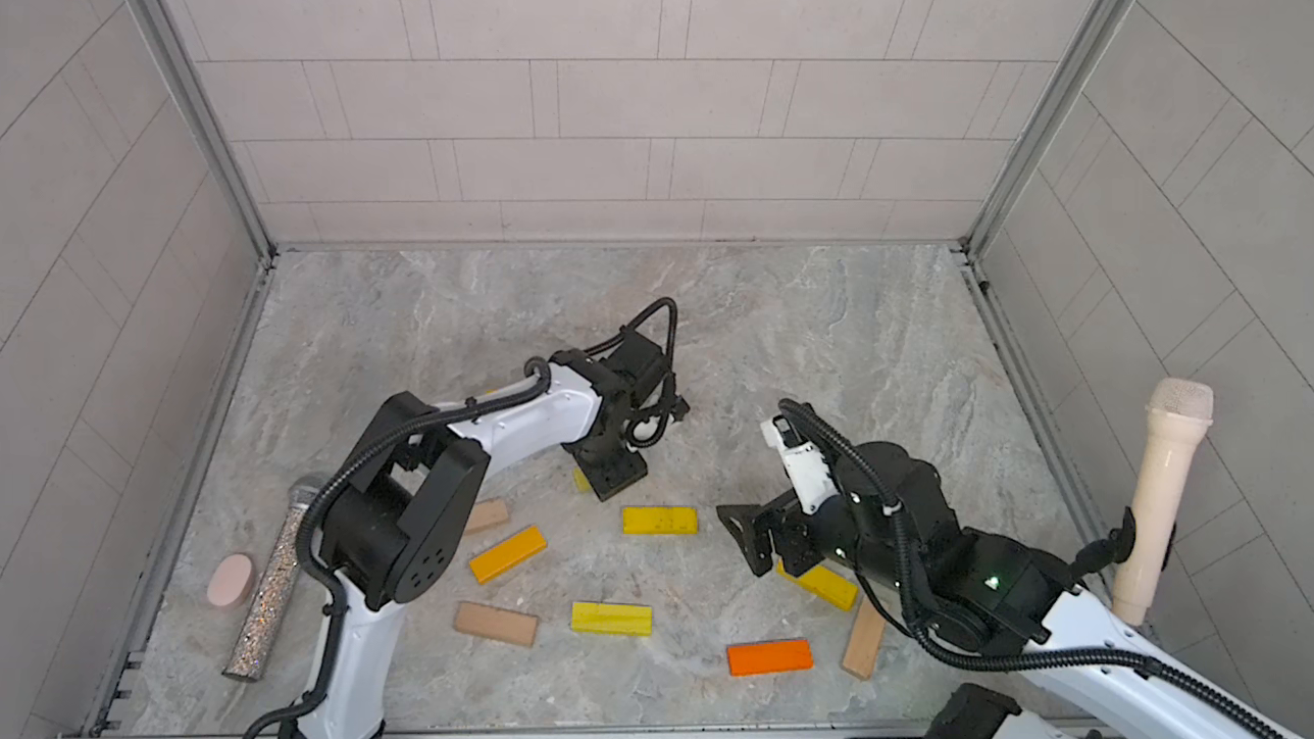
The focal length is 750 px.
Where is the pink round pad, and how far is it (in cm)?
(230, 582), 85.9 cm
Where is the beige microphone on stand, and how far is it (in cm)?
(1178, 412), 66.1 cm
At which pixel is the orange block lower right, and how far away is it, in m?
(792, 654), 0.839 m
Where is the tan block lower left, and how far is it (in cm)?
(497, 625), 84.1 cm
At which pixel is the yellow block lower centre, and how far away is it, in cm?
(606, 620), 84.7 cm
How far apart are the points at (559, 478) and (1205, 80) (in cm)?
85.2
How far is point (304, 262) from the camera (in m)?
1.211
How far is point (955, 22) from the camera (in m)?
0.983
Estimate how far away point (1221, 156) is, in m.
0.805
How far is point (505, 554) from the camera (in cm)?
90.9
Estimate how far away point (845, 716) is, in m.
0.794
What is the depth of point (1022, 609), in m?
0.517
